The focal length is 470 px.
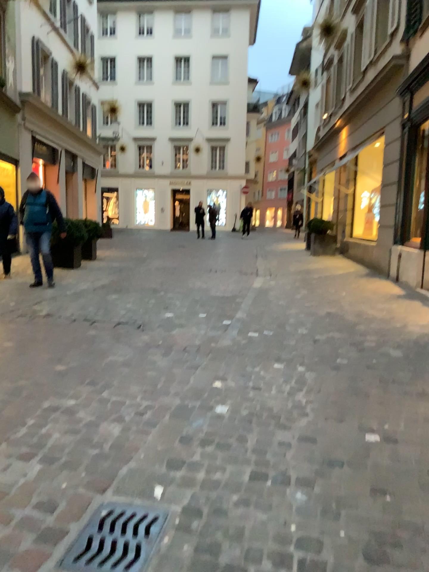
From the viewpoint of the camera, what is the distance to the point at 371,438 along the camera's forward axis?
9.00 ft

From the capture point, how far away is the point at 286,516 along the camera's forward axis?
6.65ft

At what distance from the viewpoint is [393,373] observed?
3.92m

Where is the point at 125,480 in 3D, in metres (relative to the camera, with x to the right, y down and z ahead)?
(-0.42, 0.96, 2.26)

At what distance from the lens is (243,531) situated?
1.92 metres

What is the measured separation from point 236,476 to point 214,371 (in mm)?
1533

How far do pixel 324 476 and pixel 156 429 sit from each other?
3.29 feet

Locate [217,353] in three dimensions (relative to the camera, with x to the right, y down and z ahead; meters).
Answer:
(0.03, 0.67, 4.33)

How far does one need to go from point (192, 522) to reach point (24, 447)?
3.62ft

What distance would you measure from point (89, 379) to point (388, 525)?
233 centimetres

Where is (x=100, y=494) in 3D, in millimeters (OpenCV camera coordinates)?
(-512, 970, 2145)

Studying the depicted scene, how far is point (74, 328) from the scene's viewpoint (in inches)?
195

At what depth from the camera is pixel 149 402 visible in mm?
3191

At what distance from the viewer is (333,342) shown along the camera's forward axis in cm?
476

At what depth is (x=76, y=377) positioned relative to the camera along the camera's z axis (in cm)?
362

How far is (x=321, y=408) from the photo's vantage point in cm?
317
